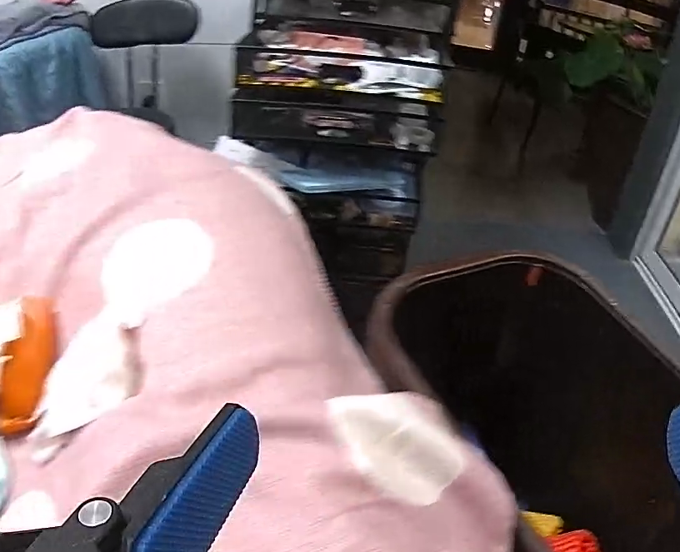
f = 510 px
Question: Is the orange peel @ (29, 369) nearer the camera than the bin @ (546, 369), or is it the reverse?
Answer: orange peel

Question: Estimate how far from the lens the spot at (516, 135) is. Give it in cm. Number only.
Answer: 271.4

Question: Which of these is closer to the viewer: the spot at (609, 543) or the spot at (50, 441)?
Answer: spot at (50, 441)

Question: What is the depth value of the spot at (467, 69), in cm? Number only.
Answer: 386.8

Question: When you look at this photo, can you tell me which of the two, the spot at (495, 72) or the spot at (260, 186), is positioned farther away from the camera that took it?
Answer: spot at (495, 72)

